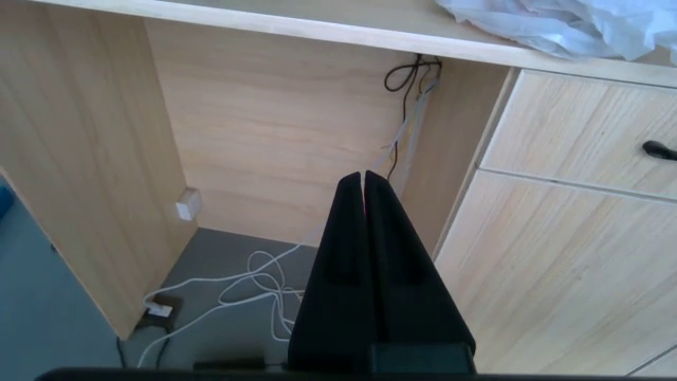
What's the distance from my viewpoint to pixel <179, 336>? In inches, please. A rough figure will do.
Approx. 41 inches

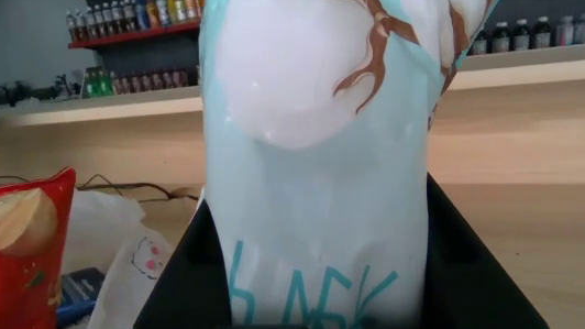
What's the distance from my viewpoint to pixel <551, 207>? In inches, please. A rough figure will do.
Approx. 15 inches

